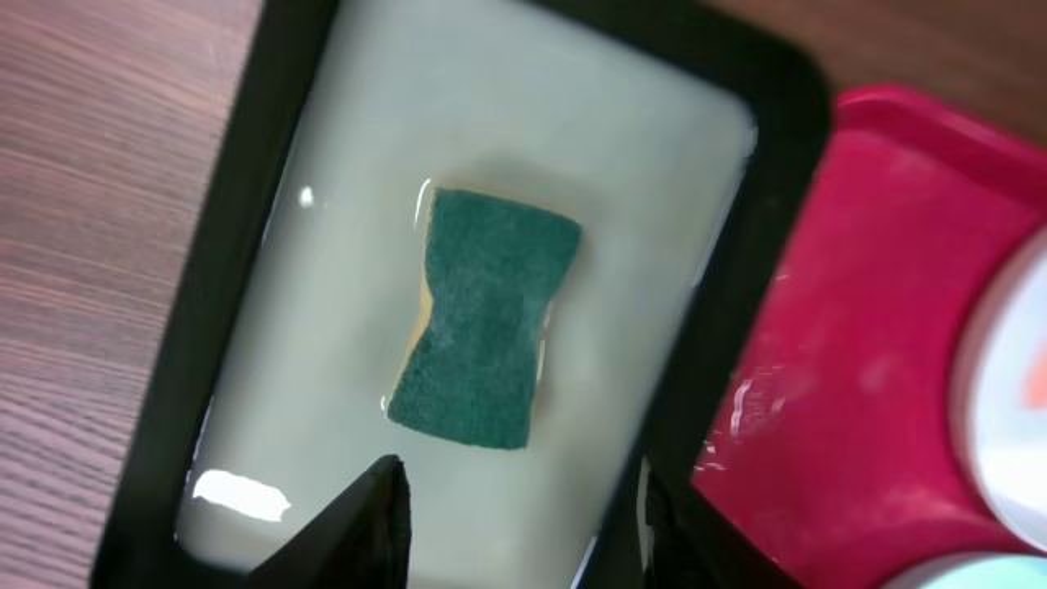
Q: Could you tell me the width of the green sponge?
(A) 0.085 metres (B) 0.043 metres
A: B
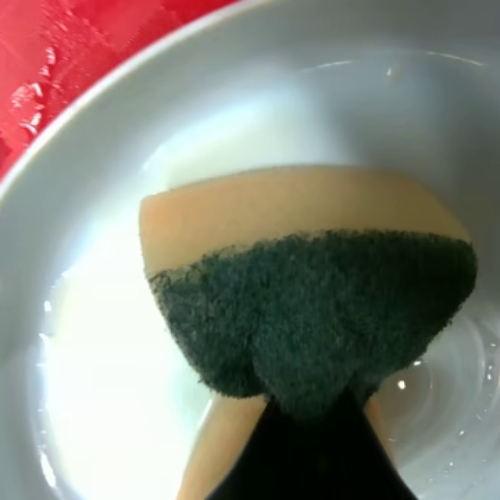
Q: Could you tell me the width of the sponge?
(A) 0.029 metres (B) 0.055 metres
A: B
